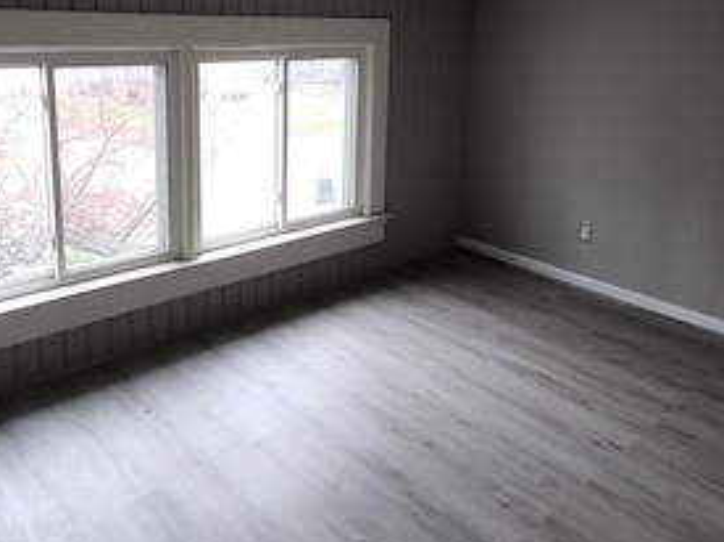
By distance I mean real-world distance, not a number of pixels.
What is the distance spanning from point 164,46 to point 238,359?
1.60m

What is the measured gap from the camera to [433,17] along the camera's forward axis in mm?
4131

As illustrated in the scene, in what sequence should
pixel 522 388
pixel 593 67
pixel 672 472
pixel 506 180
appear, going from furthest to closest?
pixel 506 180, pixel 593 67, pixel 522 388, pixel 672 472

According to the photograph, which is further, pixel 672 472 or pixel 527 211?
pixel 527 211

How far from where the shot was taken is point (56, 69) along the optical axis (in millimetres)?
2635

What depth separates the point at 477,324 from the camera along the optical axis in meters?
3.77

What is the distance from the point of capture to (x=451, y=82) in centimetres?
444

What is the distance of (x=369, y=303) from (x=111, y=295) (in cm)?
154

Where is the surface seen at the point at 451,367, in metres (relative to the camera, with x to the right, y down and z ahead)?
(0.42, 0.41, 3.34)

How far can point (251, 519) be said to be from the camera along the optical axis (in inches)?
92.5

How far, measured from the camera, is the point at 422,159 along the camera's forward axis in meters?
4.46

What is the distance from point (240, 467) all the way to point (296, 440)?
0.84 ft

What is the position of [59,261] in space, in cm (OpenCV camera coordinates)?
(-143, -7, 297)

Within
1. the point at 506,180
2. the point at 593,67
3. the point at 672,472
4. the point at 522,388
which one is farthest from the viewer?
the point at 506,180

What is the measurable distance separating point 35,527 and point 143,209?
1.49 meters

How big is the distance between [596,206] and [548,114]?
2.15ft

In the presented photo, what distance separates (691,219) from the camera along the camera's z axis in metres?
3.66

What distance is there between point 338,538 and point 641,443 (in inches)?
51.6

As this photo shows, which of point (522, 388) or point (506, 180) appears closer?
point (522, 388)

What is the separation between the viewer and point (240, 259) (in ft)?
11.7

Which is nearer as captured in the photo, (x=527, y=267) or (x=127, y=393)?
(x=127, y=393)

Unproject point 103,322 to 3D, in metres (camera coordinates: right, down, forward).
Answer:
(-1.27, 0.21, 3.17)

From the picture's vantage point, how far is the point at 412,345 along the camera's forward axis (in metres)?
3.52
